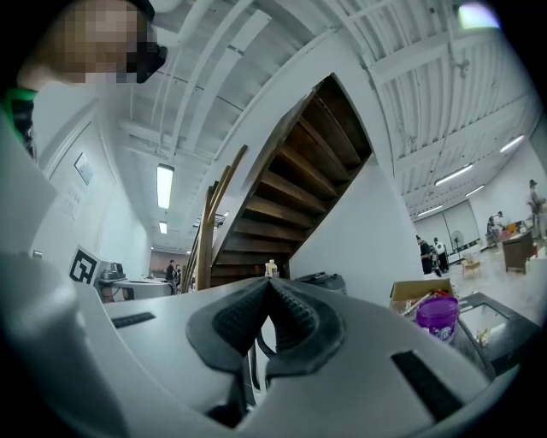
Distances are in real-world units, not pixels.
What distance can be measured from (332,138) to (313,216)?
1.104 metres

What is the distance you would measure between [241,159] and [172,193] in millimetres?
1825

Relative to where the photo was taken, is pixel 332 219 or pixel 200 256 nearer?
pixel 200 256

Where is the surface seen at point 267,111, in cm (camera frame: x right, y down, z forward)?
(-4.1, -85.2, 88.2)

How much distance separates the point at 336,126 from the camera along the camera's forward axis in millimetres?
1018

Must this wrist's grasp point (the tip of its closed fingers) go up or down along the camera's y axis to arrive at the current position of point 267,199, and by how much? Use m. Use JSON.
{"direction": "up", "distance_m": 0.228}

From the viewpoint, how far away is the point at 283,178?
1246 mm

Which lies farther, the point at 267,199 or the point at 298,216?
the point at 298,216

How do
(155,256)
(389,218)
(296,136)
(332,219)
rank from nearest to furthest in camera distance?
1. (296,136)
2. (389,218)
3. (332,219)
4. (155,256)

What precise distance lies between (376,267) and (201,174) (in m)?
2.726

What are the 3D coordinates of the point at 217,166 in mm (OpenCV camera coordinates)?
(-658, -602, 1433)

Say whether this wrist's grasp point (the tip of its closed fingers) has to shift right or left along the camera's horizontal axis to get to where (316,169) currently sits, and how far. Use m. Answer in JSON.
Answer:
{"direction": "right", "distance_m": 0.512}

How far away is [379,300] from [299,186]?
166.7 centimetres

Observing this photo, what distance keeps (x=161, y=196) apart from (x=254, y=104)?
75.34 inches

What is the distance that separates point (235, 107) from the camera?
3.283 ft

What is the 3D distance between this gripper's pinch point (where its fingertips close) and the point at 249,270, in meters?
2.004

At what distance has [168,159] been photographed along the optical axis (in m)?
1.140

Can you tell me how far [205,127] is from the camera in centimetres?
113.6

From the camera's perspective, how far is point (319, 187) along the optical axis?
1.457 meters

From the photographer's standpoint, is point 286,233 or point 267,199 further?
point 286,233

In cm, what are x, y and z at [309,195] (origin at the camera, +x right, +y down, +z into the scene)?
(46.2, -25.5, 153.3)

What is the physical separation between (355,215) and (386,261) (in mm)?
691

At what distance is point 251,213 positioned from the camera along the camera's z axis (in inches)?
52.38

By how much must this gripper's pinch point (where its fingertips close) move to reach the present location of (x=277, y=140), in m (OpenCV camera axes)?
(0.047, -0.626, 0.790)

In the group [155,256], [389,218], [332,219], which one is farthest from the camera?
[155,256]

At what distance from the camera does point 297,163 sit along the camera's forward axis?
3.585 feet

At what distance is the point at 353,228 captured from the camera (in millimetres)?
1523
